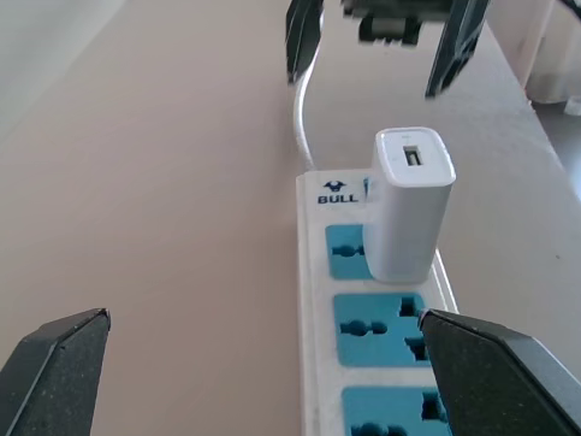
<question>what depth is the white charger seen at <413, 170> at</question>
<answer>Maybe 15.7 cm.</answer>
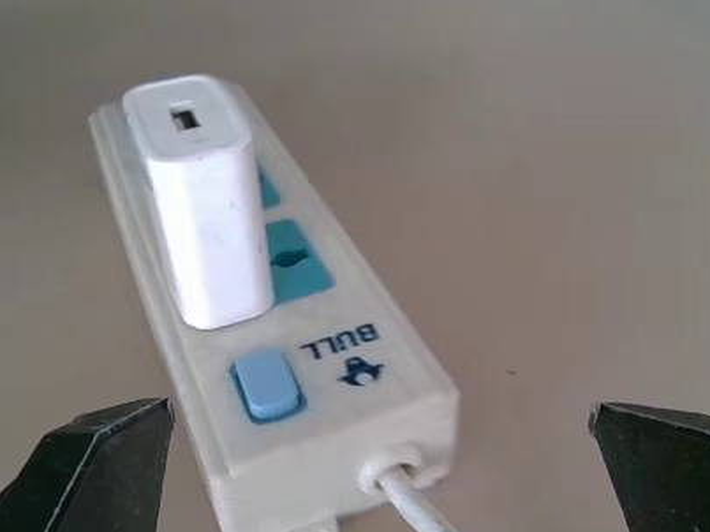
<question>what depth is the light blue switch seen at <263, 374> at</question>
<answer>Maybe 16.6 cm.</answer>
